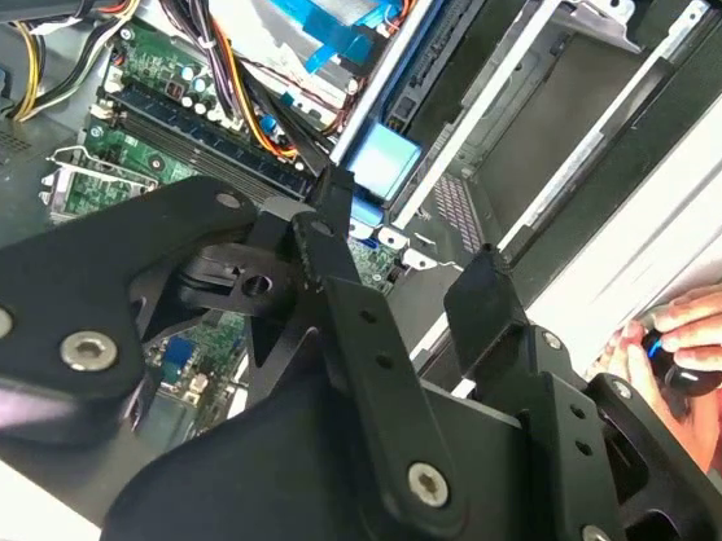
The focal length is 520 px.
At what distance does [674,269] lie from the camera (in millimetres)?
405

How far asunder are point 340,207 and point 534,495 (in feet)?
0.27

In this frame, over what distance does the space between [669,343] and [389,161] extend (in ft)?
1.02

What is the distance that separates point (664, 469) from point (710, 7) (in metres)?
0.15

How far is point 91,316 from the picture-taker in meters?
0.07

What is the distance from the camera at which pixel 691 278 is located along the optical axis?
408 mm

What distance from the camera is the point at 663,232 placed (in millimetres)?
390

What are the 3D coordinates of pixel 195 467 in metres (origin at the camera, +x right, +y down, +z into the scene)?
(-0.020, 0.024, 0.062)

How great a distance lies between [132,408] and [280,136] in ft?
0.91

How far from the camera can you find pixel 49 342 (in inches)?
2.54

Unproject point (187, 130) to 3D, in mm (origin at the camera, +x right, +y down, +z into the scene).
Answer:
(-111, -90, 328)

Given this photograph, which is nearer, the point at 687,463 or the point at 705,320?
the point at 687,463

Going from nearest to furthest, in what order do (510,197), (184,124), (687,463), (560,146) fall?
(687,463)
(560,146)
(510,197)
(184,124)

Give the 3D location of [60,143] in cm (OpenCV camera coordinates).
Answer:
(-20.4, -8.7, 35.0)

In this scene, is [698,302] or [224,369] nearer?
[698,302]

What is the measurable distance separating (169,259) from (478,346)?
0.259 ft

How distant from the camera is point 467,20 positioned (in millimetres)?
184

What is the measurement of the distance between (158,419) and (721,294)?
1.455 ft

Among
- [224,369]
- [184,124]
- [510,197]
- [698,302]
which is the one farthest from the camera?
[224,369]

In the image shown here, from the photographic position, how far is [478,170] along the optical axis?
1.200 feet

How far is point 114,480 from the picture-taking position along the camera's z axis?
64 mm

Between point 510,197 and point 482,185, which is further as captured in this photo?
point 482,185

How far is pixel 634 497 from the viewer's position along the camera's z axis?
0.10 meters
